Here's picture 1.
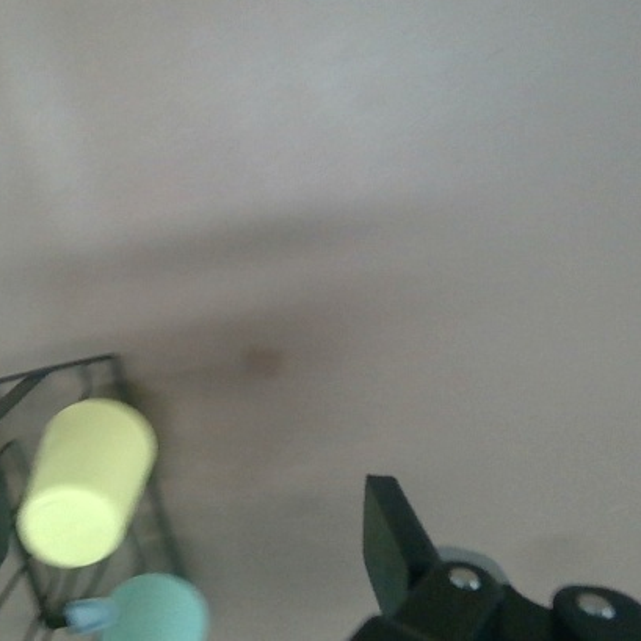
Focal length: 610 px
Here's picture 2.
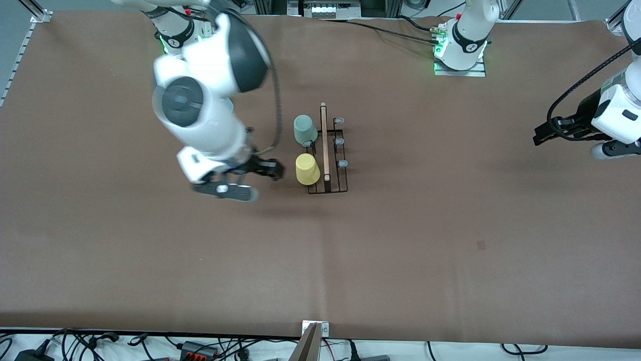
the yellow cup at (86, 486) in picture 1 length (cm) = 11
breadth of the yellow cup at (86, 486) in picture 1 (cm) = 6
